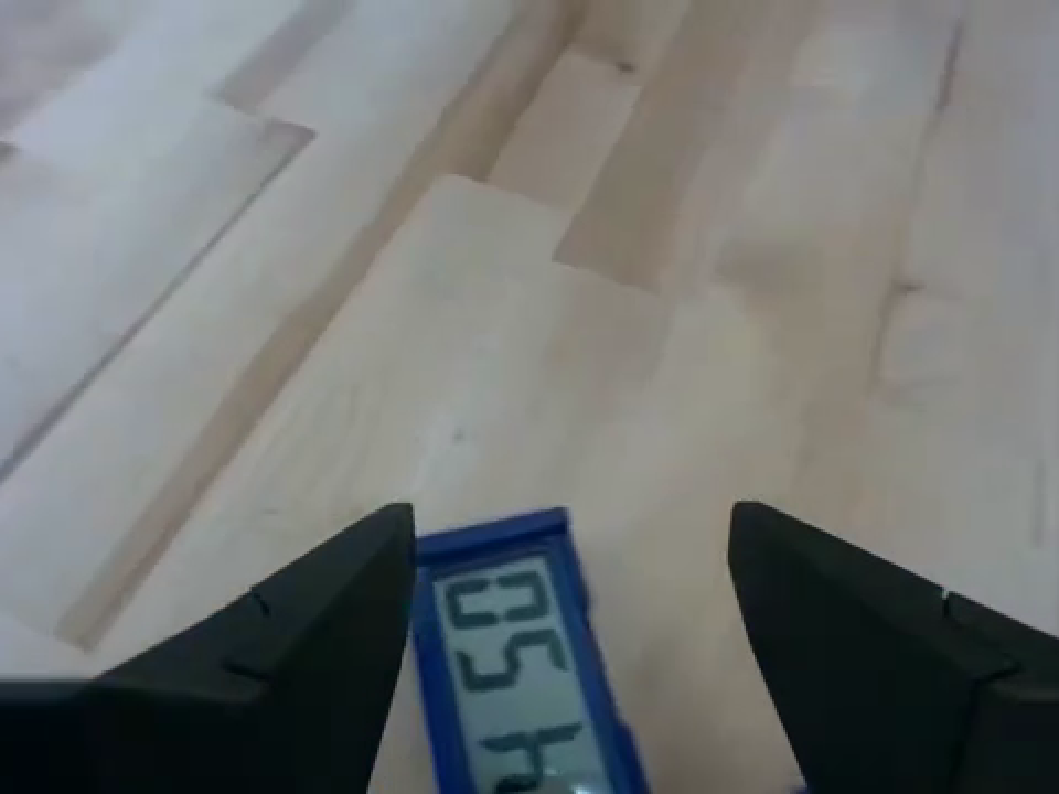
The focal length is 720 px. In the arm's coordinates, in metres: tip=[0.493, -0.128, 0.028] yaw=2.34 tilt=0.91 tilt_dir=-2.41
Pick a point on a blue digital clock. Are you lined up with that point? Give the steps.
Blue digital clock: at (519, 706)
Going straight down, the gripper lands at: (560, 591)
Error right in the image ~ -0.007 m
Error up in the image ~ -0.021 m
Image right, in the arm's axes = (cos(yaw), sin(yaw)) = (cos(2.34), sin(2.34)) = (-0.696, 0.718)
Image up, in the arm's axes = (-sin(yaw), cos(yaw)) = (-0.718, -0.696)
Move = error right * image right + error up * image up = -0.007 * (-0.696, 0.718) + (-0.021) * (-0.718, -0.696) = (0.020, 0.010) m
Goal = tip + move = (0.493, -0.128) + (0.020, 0.010) = (0.513, -0.118) m
Distance to move = sqrt(0.020**2 + 0.010**2) = 0.022 m
Lined up (within 0.02 m)? 0.022 >= 0.02, so no
